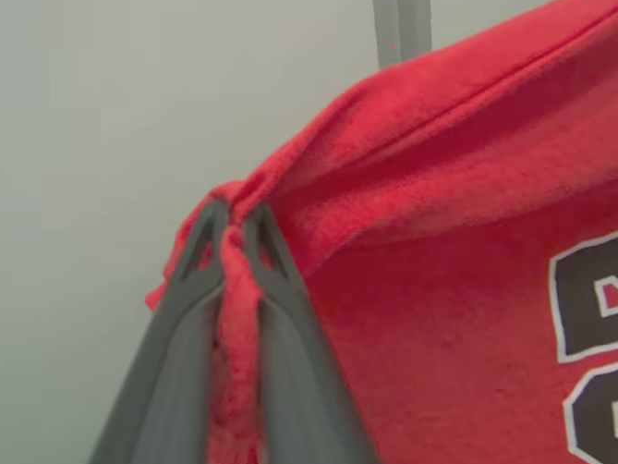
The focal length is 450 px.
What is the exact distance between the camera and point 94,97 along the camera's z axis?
0.289m

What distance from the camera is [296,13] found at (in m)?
0.348

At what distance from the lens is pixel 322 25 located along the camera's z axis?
1.201 ft

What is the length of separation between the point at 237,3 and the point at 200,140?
0.109m

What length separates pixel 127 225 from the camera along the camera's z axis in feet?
1.184

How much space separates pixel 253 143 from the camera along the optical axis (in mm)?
388

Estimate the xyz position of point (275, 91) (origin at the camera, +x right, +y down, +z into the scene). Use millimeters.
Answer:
(-26, -119, 374)

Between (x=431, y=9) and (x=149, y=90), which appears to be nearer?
(x=149, y=90)

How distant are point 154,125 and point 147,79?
3.6cm

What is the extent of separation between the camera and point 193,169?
367 millimetres

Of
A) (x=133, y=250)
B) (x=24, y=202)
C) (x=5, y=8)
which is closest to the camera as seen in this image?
(x=5, y=8)

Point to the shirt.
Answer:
(460, 333)

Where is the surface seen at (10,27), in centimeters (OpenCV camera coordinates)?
(-18.0, -12.5, 23.6)

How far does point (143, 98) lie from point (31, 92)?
0.254 feet

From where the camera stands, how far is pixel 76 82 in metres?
0.277

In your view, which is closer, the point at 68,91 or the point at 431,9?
the point at 68,91

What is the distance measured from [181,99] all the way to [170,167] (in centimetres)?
5.8

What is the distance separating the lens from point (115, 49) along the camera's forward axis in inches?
11.08
